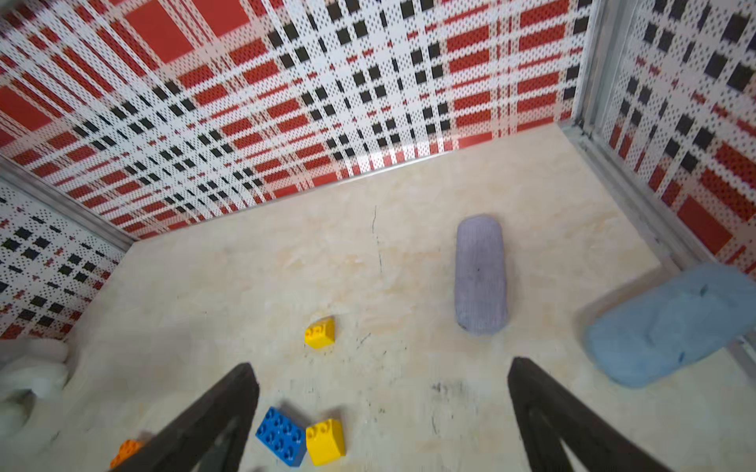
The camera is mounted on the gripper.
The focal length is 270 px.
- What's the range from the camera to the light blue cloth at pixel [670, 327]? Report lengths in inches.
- 9.6 inches, roughly.
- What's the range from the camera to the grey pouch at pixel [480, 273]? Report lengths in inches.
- 12.9 inches, roughly.
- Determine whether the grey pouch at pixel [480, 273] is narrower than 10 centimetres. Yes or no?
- yes
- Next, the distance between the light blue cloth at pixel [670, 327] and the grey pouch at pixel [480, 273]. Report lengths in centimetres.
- approx 17.0 centimetres
